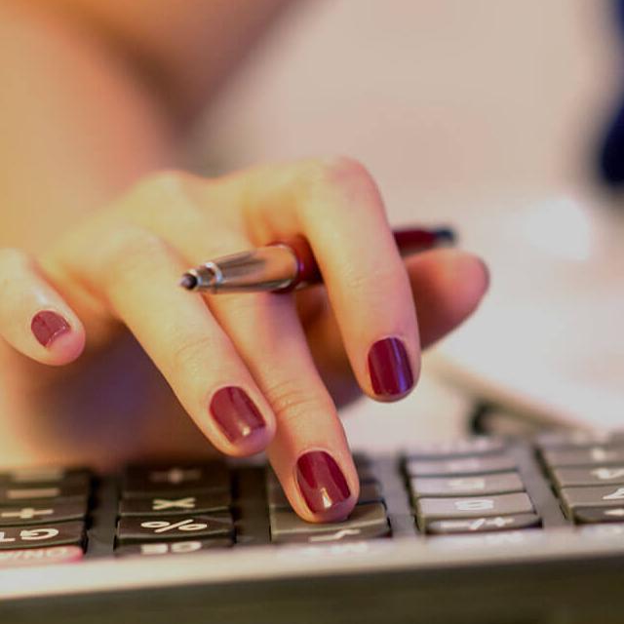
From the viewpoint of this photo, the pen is 0.647 meters away.
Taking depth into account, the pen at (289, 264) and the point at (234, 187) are 0.093 meters apart.
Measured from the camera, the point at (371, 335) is 0.630 meters away.
